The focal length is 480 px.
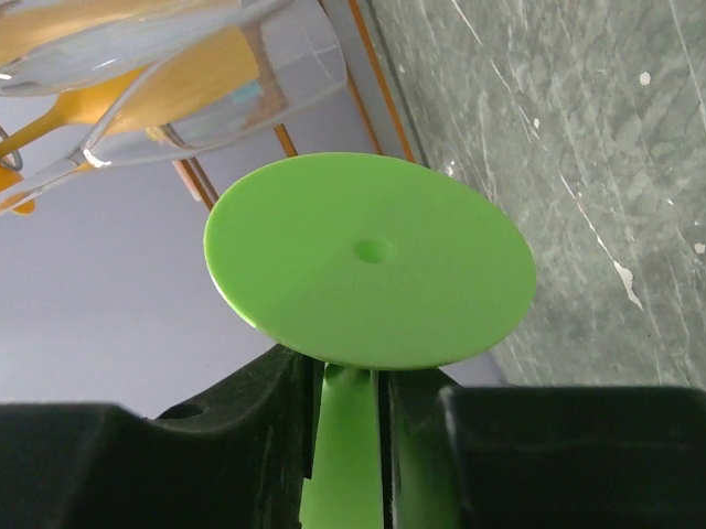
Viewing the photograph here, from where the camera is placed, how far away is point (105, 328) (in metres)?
0.87

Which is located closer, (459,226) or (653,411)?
(653,411)

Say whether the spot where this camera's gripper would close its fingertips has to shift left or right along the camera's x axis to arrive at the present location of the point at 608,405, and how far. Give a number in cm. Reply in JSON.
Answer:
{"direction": "right", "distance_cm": 1.9}

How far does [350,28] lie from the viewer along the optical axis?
0.64 meters

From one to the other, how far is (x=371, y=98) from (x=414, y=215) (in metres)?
0.62

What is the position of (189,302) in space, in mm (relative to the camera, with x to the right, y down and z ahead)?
(-293, 68, 868)

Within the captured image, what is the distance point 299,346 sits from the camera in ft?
0.30

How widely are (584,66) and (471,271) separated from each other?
8.66 inches

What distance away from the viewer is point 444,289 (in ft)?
0.35

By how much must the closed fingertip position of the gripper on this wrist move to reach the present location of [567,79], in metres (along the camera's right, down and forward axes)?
(0.131, -0.130, 0.135)

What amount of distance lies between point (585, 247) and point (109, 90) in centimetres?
34.0

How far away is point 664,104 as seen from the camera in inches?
8.84

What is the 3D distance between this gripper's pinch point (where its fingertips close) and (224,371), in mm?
754

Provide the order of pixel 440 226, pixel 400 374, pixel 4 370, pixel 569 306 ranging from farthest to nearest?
pixel 4 370 > pixel 569 306 > pixel 440 226 > pixel 400 374

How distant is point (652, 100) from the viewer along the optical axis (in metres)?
0.23

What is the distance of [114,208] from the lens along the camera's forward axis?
2.948ft

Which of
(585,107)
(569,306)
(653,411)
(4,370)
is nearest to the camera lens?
(653,411)

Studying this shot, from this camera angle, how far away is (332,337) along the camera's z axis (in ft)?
0.31

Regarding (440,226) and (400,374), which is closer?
(400,374)

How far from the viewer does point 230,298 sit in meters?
0.10

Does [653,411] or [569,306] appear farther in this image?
[569,306]

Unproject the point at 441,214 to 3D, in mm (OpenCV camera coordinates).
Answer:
(23, -13, 122)

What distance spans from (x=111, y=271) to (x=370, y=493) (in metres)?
0.89

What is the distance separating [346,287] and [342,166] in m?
0.04

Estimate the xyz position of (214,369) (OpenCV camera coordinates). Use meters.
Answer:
(-0.243, 0.185, 0.849)

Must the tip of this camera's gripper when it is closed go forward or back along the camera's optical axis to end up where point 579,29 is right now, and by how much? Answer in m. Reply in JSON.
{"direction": "forward", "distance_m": 0.105}

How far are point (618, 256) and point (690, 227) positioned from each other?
77mm
